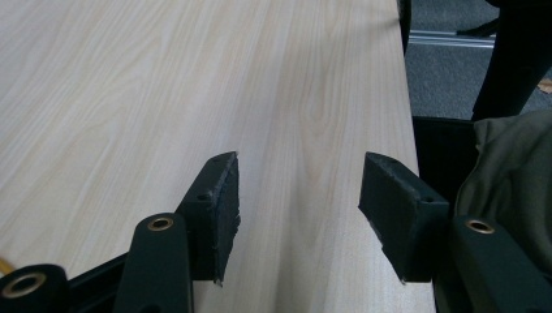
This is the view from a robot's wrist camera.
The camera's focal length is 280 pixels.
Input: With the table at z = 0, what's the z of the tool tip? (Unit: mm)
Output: 73 millimetres
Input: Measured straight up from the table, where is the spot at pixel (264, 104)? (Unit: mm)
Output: 0 millimetres
